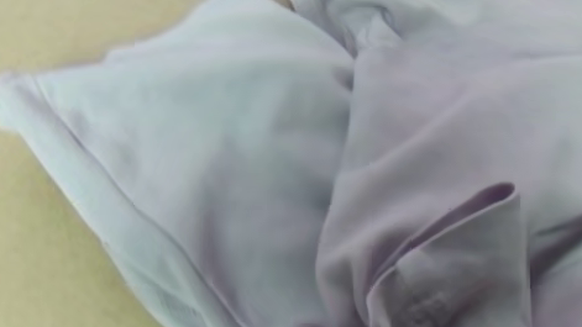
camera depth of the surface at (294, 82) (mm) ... 185
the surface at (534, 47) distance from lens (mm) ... 223
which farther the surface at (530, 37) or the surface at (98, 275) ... surface at (530, 37)
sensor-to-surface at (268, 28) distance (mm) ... 193
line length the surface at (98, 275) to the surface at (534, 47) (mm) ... 259
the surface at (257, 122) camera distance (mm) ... 180
